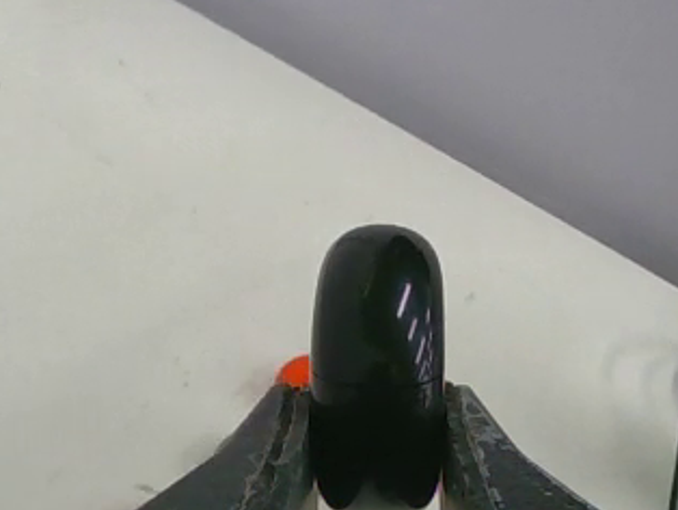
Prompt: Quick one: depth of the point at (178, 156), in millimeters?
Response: About 602 millimeters.

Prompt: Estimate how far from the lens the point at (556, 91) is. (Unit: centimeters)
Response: About 75.9 centimeters.

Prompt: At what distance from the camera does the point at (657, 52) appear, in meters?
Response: About 0.713 meters.

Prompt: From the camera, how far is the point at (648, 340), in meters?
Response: About 0.636 meters.

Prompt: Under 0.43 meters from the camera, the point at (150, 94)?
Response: Nope.

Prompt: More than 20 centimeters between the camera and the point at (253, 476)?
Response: Nope.

